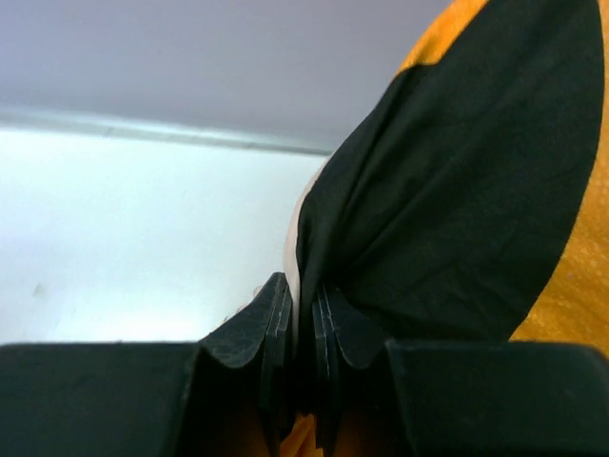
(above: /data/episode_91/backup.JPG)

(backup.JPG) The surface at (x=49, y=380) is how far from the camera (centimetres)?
about 3.1 centimeters
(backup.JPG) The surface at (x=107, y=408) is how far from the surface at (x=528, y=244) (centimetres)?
about 20.6 centimeters
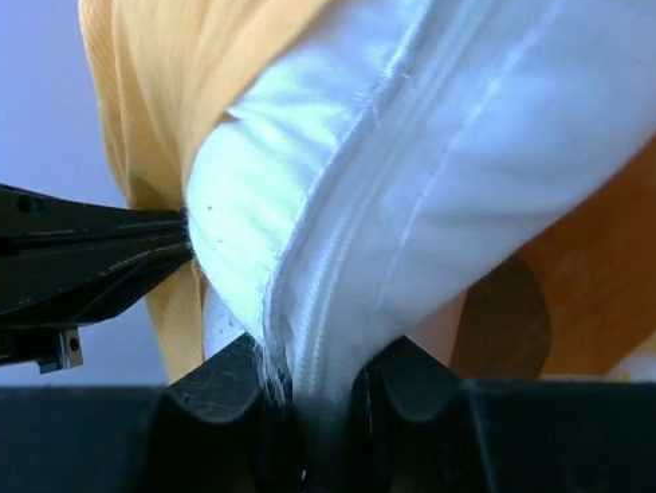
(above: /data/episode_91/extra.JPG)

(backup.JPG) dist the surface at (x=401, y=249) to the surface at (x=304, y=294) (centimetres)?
about 8.3 centimeters
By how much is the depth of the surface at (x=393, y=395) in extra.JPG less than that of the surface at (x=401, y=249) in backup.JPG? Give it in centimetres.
10.9 centimeters
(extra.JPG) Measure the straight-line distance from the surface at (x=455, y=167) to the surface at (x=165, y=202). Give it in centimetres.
about 15.9 centimeters
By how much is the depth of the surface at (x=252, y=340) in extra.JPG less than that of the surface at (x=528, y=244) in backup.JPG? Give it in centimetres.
9.0 centimeters
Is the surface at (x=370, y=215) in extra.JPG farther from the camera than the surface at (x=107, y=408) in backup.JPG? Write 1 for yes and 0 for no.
1
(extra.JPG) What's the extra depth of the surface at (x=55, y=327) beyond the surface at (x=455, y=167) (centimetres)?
about 12.6 centimeters
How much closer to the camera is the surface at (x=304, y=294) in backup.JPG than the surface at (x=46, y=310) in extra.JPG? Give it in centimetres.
9.0 centimeters
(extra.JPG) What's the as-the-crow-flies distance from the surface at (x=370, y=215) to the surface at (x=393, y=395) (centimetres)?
about 3.2 centimeters
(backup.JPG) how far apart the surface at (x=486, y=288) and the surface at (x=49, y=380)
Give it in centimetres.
about 19.7 centimeters
